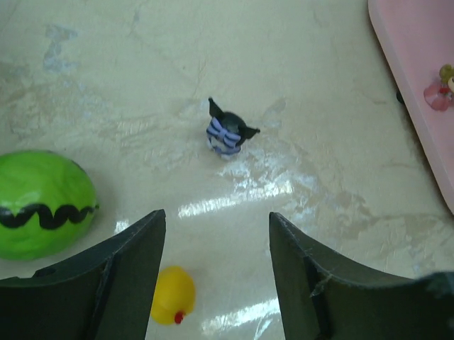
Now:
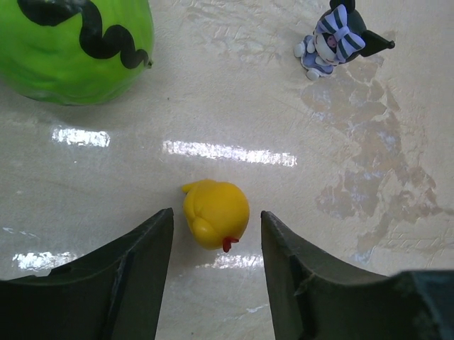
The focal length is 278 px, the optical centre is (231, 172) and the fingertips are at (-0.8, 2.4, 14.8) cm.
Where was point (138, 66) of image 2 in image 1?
[86, 216]
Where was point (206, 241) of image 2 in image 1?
[163, 319]
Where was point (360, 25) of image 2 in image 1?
[237, 119]
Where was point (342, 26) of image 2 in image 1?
[219, 130]
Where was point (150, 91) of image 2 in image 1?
[109, 217]
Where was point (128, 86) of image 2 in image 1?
[85, 228]
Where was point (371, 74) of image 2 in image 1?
[275, 136]
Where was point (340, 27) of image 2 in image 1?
[219, 131]
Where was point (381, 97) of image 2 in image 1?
[289, 150]
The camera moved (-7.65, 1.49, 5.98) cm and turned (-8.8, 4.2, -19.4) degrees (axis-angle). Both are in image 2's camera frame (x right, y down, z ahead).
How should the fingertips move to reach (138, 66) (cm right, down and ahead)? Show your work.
In image 1: (86, 216)
Lens distortion: small
With the camera's turn undone = (86, 216) rotated by (8.8, -4.2, 19.4) degrees = (60, 118)
Shift in x = 60 - 138 = -78 px
Pixels from centre = 60 - 231 = -171 px
Depth = (focal length * move right - pixels from centre * move ahead) / shift = (278 * (-7.65) - (-171) * 5.98) / (-78) = (-2126.7 - (-1022.58)) / (-78) = -1104.12 / (-78) = 14.2 cm
Right of the camera = (x - centre x) * depth / focal length = (138 - 231) * 14.2 / 278 = -4.8 cm
Down from the camera = (y - centre y) * depth / focal length = (66 - 172) * 14.2 / 278 = -5.4 cm
From the fingertips = (right, down, depth) - fingertips = (-4.8, -5.4, 14.2) - (-0.8, 2.4, 14.8) = (-4.0, -7.8, -0.6) cm
Between the fingers? no
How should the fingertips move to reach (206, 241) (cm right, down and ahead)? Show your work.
In image 1: (163, 319)
Lens distortion: small
With the camera's turn undone = (163, 319) rotated by (8.8, -4.2, 19.4) degrees = (109, 239)
Shift in x = 109 - 206 = -97 px
Pixels from centre = 109 - 231 = -122 px
Depth = (focal length * move right - pixels from centre * move ahead) / shift = (278 * (-7.65) - (-122) * 5.98) / (-97) = (-2126.7 - (-729.56)) / (-97) = -1397.14 / (-97) = 14.4 cm
Right of the camera = (x - centre x) * depth / focal length = (206 - 231) * 14.4 / 278 = -1.3 cm
Down from the camera = (y - centre y) * depth / focal length = (241 - 172) * 14.4 / 278 = 3.6 cm
From the fingertips = (right, down, depth) - fingertips = (-1.3, 3.6, 14.4) - (-0.8, 2.4, 14.8) = (-0.5, 1.2, -0.4) cm
Between the fingers? yes
